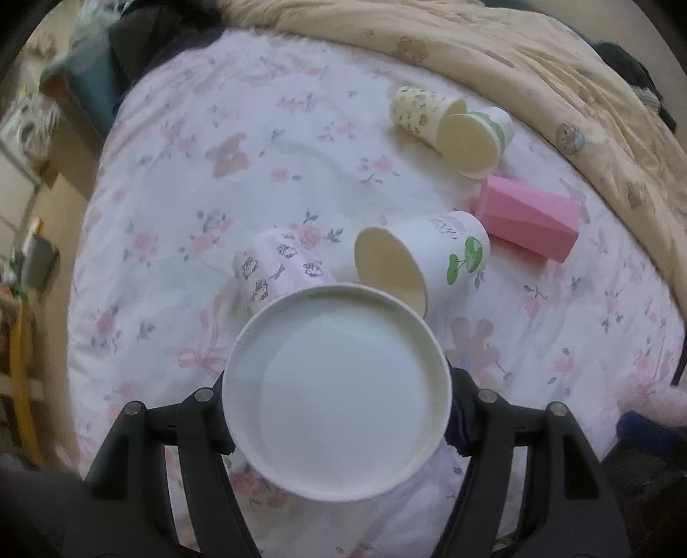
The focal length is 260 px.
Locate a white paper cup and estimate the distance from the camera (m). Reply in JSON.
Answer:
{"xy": [337, 393], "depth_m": 0.058}

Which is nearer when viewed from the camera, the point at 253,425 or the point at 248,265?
the point at 253,425

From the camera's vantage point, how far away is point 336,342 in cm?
6.4

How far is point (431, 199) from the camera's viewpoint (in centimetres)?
23.6

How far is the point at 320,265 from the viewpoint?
16.3cm

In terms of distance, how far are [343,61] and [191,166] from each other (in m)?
0.31

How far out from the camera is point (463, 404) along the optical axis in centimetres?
7.0

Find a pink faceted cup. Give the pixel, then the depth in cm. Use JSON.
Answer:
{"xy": [530, 221], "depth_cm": 18.2}

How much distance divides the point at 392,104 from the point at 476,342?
0.26 meters

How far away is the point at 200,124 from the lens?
0.27 m

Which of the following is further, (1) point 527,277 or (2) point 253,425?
(1) point 527,277

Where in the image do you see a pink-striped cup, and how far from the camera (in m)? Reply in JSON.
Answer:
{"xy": [279, 266], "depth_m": 0.145}

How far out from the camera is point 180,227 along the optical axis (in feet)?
0.70

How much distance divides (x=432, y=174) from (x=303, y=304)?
0.773 ft

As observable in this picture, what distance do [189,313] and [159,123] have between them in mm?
310

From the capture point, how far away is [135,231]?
0.670 ft

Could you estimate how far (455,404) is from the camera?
0.07m

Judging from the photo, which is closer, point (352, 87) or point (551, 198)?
point (551, 198)

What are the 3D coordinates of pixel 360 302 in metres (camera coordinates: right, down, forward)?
(0.004, 0.007, 0.067)

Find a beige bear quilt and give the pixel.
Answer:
(558,77)

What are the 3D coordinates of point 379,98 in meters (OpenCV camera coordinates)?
(0.047, -0.240, 0.300)
